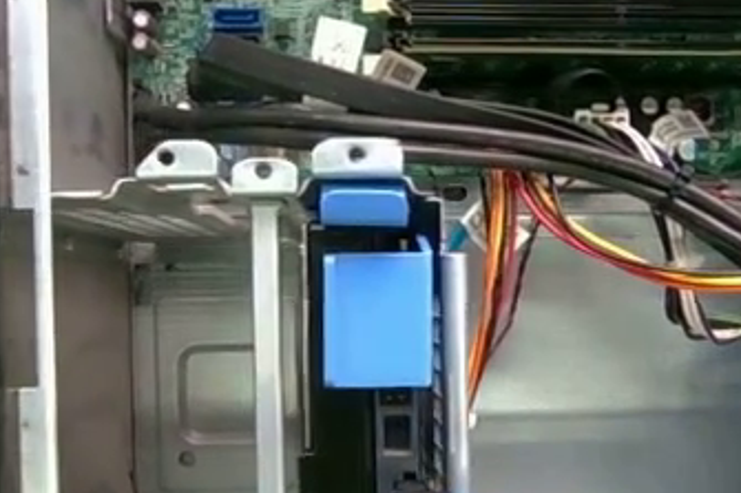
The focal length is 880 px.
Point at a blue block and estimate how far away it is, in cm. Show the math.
Location: (374, 290)
Edges: (378, 253), (378, 387)
Size in the image = 387 - 253 = 134 px
Actual size ≈ 2.6 cm
Distance from the camera = focal length · actual size / size in the image = 880 · 2.6 / 134 = 17.1 cm
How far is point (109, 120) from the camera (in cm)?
28.2
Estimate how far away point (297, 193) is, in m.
0.168
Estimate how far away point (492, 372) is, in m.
0.327
